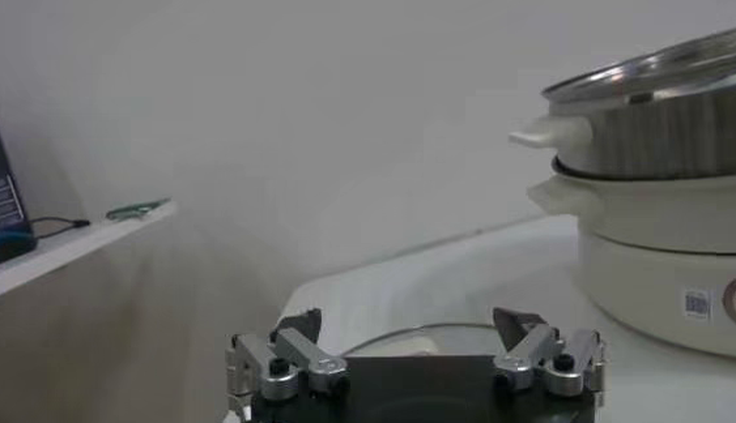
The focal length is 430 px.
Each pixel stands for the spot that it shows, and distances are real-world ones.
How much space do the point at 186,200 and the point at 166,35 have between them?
262mm

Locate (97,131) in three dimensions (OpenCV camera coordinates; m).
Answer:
(-0.448, -0.133, 0.726)

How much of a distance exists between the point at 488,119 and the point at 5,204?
2.453 feet

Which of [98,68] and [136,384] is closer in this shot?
[98,68]

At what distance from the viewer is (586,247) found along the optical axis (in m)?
0.384

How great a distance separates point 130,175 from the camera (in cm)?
74.0

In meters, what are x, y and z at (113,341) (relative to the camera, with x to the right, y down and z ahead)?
(-0.477, 0.243, 0.812)

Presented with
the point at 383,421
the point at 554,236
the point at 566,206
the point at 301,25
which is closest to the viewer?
the point at 383,421

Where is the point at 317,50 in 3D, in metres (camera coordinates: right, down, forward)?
(-0.078, -0.249, 0.672)

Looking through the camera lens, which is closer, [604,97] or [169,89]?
[604,97]

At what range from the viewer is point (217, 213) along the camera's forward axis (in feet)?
2.443

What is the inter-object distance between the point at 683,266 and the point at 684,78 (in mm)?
127

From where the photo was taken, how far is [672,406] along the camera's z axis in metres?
0.281

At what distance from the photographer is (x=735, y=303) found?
0.896 ft

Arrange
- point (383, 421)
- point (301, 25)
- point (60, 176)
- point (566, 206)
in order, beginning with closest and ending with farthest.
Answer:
point (383, 421)
point (566, 206)
point (301, 25)
point (60, 176)

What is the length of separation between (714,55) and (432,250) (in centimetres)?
43.7

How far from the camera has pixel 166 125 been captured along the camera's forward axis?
0.716 metres

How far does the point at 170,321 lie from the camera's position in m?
0.796

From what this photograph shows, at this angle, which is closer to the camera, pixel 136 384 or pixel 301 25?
pixel 301 25

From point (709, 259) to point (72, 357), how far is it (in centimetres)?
98.7

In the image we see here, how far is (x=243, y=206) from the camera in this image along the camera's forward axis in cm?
73.9

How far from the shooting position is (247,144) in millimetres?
714

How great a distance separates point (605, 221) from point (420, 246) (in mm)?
418
